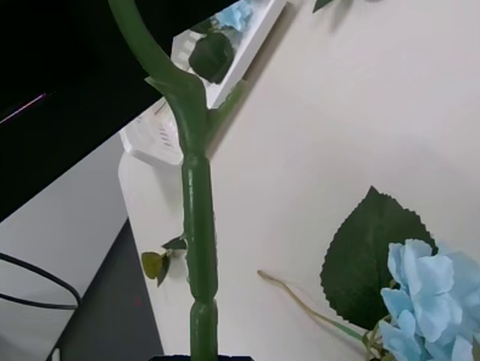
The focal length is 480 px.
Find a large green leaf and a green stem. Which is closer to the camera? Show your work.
Large green leaf: pixel (353, 272), depth ~ 36.2 cm
Green stem: pixel (264, 275), depth ~ 55.8 cm
Comparison: 36.2 < 55.8
Closer to the camera: large green leaf
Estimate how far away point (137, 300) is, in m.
2.492
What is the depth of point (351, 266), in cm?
36.5
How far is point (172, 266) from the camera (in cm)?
75.9
